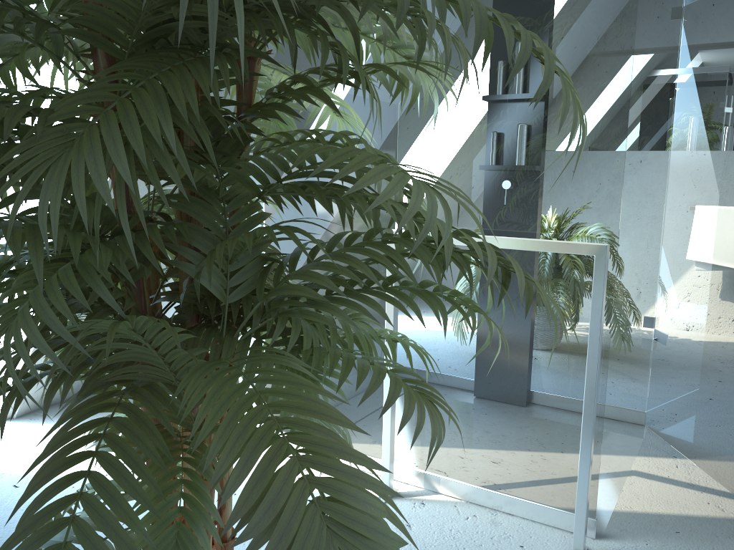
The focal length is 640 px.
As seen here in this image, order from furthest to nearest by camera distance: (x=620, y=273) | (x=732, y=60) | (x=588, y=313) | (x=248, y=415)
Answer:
(x=620, y=273) → (x=732, y=60) → (x=588, y=313) → (x=248, y=415)

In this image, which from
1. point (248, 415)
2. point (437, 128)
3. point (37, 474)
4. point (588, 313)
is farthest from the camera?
point (437, 128)

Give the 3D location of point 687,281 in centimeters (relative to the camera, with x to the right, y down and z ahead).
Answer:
(120, 2, 238)

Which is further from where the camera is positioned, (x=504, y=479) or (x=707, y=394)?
(x=707, y=394)

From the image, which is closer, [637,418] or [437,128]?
[437,128]

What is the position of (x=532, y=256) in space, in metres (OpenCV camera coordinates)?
(0.47, -0.05, 1.82)

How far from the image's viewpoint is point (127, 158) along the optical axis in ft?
2.13

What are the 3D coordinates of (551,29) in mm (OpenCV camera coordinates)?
(499, -666, 1718)

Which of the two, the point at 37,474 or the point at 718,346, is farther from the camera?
the point at 718,346

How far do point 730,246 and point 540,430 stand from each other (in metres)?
0.94

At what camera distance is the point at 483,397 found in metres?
1.96

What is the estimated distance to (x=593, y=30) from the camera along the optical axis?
1.67 meters

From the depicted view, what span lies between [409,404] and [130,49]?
1.81 ft

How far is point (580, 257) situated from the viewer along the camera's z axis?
1754 millimetres

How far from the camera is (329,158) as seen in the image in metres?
0.57

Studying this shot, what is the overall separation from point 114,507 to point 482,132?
58.5 inches

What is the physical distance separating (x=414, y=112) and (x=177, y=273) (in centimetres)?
121

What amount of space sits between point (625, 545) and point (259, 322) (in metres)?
1.49

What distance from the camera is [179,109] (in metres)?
0.63

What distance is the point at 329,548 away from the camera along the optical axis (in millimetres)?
502

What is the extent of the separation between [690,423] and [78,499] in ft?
7.47

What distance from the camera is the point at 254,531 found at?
1.66 feet

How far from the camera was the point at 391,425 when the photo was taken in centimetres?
199
